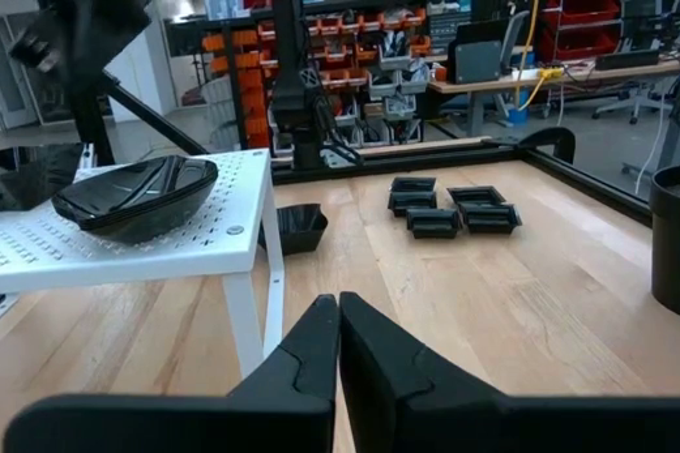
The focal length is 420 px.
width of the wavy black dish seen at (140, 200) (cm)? 7.7 cm
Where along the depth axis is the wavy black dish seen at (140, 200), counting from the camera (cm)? 21.2 cm
